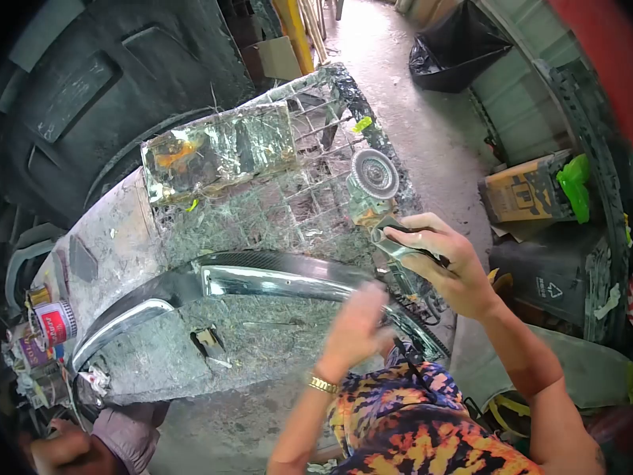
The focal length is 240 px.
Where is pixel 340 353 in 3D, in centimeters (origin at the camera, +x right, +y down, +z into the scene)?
(3.9, 19.6, 37.7)

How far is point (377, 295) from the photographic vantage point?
0.416 m

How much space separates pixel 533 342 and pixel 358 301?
30.0 cm

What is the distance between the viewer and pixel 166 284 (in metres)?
0.489

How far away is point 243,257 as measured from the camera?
0.471 metres

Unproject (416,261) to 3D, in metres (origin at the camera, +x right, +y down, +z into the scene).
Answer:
(0.101, 0.024, 0.230)

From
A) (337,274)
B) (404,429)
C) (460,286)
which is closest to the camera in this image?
(460,286)

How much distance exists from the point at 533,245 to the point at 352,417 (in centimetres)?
127.9

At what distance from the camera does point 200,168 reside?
319mm

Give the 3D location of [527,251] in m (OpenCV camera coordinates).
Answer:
(1.133, 0.068, 0.939)

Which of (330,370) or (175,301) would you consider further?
(175,301)

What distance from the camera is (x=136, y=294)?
0.490 metres

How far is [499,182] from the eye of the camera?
1094 millimetres

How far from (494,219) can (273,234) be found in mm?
1430

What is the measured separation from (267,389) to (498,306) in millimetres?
1542

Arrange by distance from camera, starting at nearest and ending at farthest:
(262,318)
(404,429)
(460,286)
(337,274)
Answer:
(460,286) → (404,429) → (337,274) → (262,318)

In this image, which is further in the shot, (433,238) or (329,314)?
(329,314)

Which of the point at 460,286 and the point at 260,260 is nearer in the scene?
the point at 460,286

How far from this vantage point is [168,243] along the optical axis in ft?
1.683

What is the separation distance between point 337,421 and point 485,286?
0.566 meters

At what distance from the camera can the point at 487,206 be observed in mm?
1287

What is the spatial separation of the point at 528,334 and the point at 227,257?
525mm

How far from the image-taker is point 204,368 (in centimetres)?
50.4
